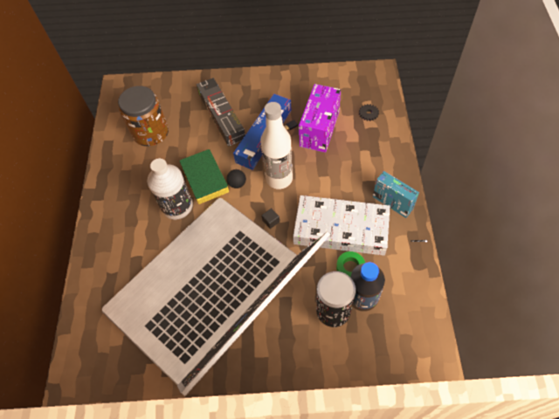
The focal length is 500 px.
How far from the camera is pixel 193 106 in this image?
4.076ft

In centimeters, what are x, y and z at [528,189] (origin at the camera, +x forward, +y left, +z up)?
(97.1, -49.1, 3.9)

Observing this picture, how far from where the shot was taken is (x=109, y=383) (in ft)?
3.02

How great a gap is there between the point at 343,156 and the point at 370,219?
0.637ft

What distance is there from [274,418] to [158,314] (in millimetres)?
544

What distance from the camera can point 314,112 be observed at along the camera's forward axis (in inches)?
43.76

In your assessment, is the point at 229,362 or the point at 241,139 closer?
the point at 229,362

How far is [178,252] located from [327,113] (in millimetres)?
438

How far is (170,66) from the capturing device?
102.01 inches

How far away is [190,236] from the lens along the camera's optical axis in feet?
3.44

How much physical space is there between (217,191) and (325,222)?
0.809 feet

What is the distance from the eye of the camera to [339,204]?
3.408ft

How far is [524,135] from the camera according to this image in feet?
3.20

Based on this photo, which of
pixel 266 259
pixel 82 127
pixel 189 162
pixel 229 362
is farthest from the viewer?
pixel 82 127

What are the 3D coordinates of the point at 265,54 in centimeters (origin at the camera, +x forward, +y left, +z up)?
(260.4, 7.4, 80.2)

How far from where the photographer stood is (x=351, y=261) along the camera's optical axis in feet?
3.33

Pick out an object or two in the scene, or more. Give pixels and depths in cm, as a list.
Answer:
- sponge (203, 176): 110.4 cm
- box (320, 118): 110.2 cm
- gear (370, 109): 119.9 cm

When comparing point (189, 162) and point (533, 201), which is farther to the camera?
point (189, 162)
